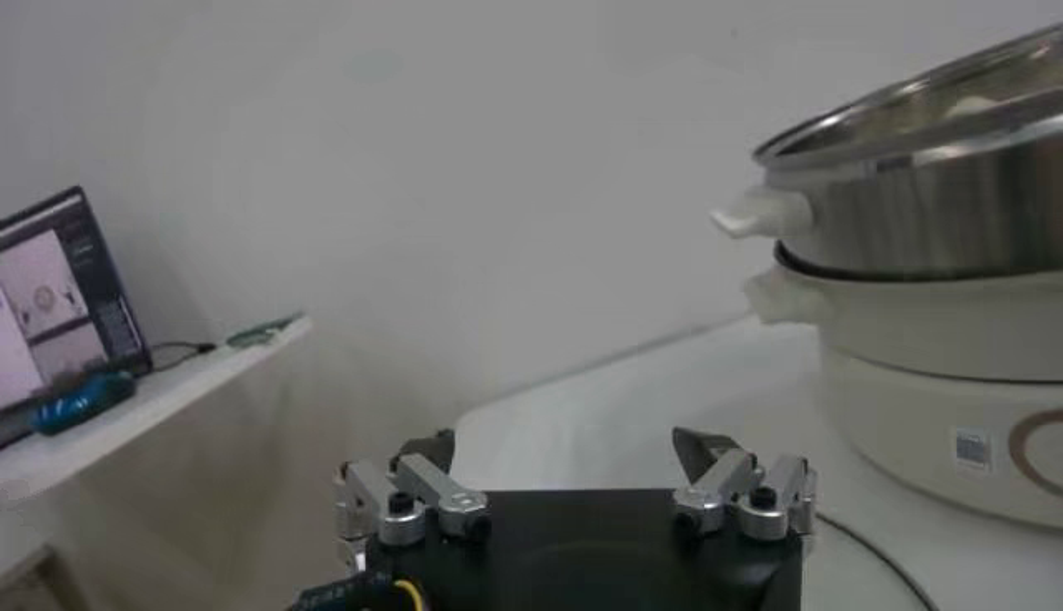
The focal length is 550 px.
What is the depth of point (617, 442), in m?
0.524
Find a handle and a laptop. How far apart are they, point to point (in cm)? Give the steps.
Handle: at (769, 213), depth ≈ 31.1 cm
Laptop: at (72, 336), depth ≈ 74.3 cm
Gap in the image plane ≈ 77.0 cm
Depth gap = 74.3 − 31.1 = 43.2 cm
Total distance = √(gap in the image plane² + depth gap²) = √(77.0² + 43.2²) = 88.3 cm
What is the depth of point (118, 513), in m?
0.945
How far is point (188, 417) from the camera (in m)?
0.866
